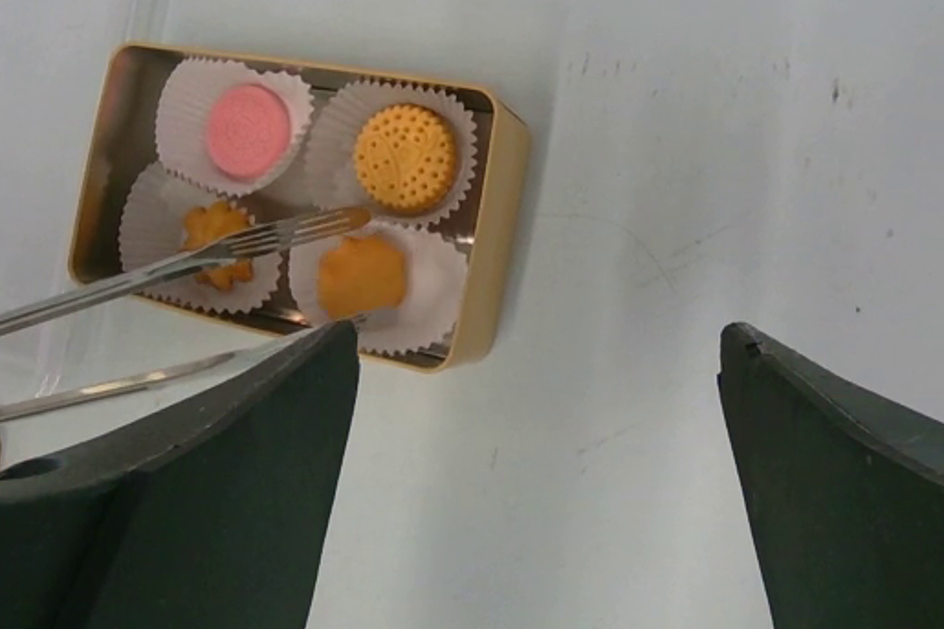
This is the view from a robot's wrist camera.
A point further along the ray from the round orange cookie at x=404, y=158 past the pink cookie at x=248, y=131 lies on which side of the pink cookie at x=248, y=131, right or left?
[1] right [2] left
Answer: 2
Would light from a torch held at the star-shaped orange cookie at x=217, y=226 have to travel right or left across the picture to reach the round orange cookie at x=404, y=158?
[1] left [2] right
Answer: 2
